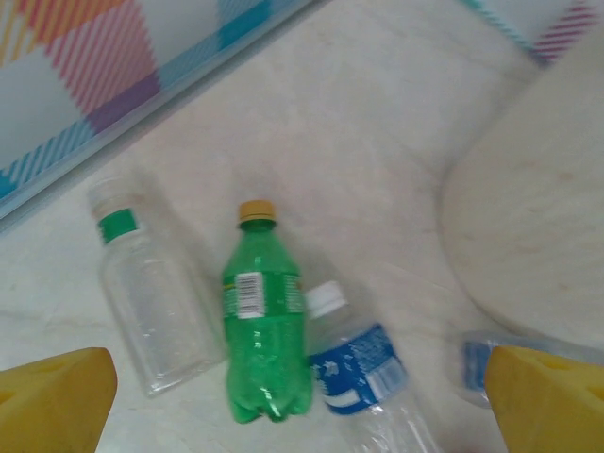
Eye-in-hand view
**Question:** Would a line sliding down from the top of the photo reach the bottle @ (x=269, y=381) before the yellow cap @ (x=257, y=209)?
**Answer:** no

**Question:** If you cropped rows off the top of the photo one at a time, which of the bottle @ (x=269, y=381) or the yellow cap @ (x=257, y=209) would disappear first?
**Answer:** the yellow cap

